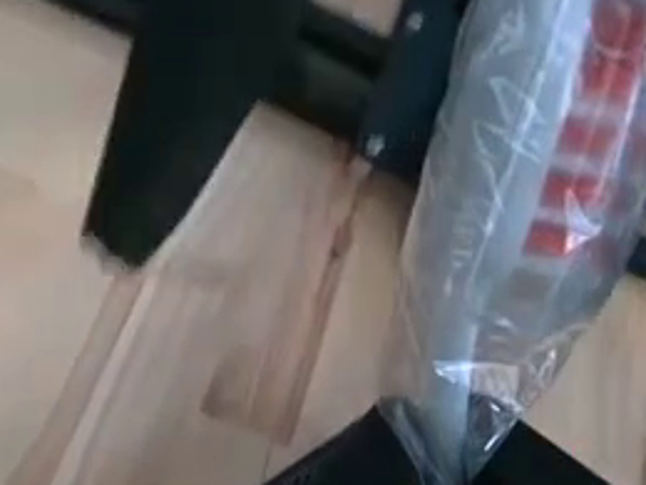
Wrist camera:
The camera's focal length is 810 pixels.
nearest pick (the spot at x=40, y=192, the spot at x=363, y=167)	spot at x=40, y=192
the spot at x=239, y=264 z distance from camera (inches)	15.4
the spot at x=354, y=105 distance to camera (inches)	17.6
the spot at x=75, y=120 depth (inches)	15.8
